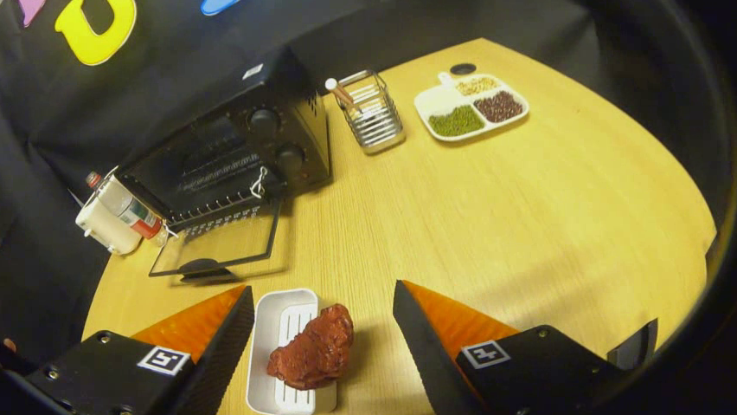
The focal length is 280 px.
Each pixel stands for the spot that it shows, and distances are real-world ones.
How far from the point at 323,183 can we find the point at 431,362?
0.34 m

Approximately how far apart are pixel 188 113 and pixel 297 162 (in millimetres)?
199

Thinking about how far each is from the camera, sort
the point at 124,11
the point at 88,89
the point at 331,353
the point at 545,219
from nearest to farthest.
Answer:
the point at 331,353 → the point at 545,219 → the point at 124,11 → the point at 88,89

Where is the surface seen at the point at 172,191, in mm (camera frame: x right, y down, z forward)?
(-346, -24, 405)

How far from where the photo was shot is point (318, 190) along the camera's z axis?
0.40m

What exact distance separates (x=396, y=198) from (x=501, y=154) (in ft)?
0.48

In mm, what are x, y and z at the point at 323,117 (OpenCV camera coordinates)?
(-81, -189, 486)

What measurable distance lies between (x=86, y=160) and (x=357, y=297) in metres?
0.94

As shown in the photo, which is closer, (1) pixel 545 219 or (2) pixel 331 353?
(2) pixel 331 353

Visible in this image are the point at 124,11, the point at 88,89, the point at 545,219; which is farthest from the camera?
the point at 88,89

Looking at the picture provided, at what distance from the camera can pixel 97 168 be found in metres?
0.56

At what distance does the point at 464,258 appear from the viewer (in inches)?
9.94

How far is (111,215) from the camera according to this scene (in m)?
0.42

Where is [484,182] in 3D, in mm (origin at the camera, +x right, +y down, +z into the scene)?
(135, -28, 299)

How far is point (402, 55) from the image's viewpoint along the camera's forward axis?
1.810ft

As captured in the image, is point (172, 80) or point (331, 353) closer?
point (331, 353)

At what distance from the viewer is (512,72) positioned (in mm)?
404

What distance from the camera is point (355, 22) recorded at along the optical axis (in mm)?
473

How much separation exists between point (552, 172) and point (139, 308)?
68.6 cm

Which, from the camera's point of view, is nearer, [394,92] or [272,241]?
[272,241]

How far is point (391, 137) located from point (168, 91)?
0.59 meters

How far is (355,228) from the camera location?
0.33m

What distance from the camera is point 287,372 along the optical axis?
180 millimetres
